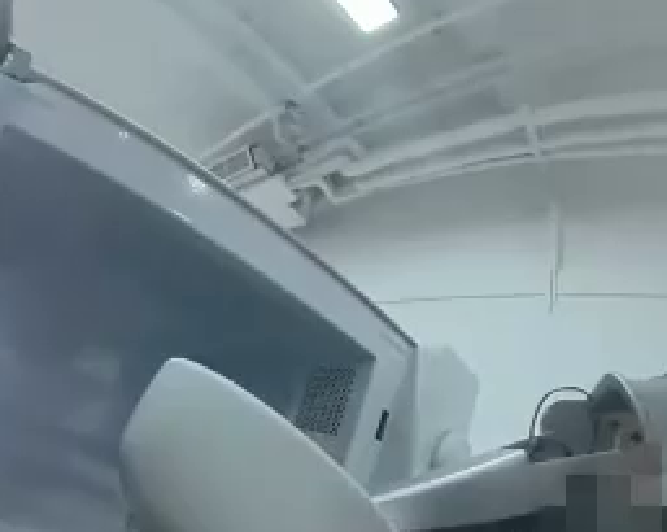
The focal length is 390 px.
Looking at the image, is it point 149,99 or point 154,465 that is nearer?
point 154,465

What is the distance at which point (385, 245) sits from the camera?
2981mm

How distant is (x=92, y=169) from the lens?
17.3 centimetres

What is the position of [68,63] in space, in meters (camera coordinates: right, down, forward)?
(-1.957, -1.868, 2.860)

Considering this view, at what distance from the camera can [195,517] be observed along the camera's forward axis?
0.256 ft

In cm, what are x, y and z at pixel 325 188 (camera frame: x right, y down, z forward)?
(-4.5, -54.3, 296.3)

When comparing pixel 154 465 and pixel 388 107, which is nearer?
pixel 154 465

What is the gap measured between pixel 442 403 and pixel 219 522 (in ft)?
0.893

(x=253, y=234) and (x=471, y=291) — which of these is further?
(x=471, y=291)

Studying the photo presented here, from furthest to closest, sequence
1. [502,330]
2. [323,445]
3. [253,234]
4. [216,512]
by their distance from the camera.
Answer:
[502,330] → [323,445] → [253,234] → [216,512]

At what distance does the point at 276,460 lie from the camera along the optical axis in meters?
0.088

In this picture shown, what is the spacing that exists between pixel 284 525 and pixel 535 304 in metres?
2.341

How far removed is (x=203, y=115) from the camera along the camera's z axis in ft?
10.844

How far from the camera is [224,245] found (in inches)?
8.67

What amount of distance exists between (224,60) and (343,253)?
1.592 meters

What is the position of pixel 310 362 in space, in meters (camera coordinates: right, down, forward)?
(-0.018, 0.081, 0.339)

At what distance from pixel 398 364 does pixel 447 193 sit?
9.175 feet

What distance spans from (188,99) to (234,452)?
3587 millimetres

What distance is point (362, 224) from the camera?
10.622ft

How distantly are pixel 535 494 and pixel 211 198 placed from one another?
0.201 m

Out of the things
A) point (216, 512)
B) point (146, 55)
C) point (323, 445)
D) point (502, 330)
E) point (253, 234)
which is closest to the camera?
point (216, 512)

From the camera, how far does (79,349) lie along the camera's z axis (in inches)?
14.34

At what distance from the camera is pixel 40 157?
6.44 inches
